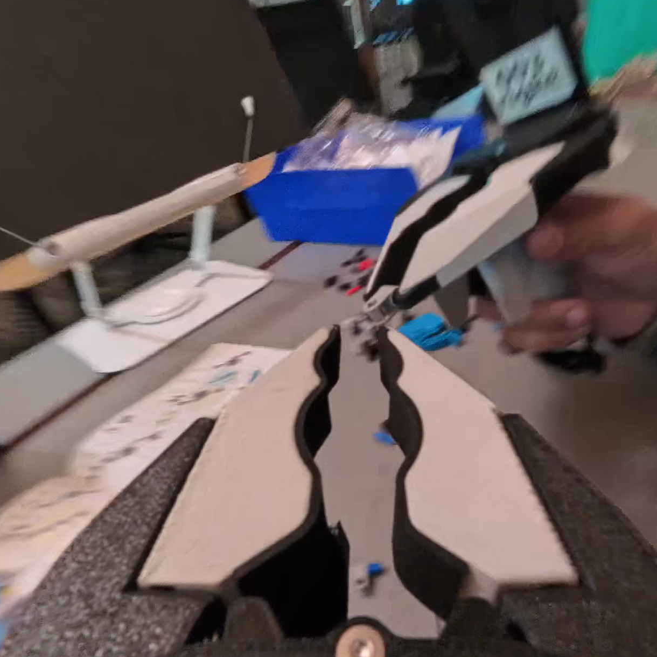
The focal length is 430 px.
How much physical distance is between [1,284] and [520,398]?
41.9cm

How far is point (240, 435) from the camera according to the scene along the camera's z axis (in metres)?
0.09

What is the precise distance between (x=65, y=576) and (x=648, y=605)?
0.272 ft

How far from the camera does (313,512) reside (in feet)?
0.23

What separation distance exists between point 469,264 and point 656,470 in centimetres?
18.6

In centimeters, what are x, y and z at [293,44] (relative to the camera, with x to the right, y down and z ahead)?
(-10.5, -96.8, 162.9)

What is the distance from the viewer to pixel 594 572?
57mm

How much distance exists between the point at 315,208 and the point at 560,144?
44.2cm

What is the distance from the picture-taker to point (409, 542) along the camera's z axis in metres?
0.07

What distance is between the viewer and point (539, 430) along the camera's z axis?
0.884 ft

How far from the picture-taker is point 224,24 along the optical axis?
0.51 m

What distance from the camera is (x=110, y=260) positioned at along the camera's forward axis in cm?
296.7

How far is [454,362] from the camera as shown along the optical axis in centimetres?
35.0

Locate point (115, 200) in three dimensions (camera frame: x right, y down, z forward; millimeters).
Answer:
(-190, -112, 429)

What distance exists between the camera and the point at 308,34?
5.502 ft

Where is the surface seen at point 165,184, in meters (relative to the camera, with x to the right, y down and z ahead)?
(-0.154, -0.135, 0.454)
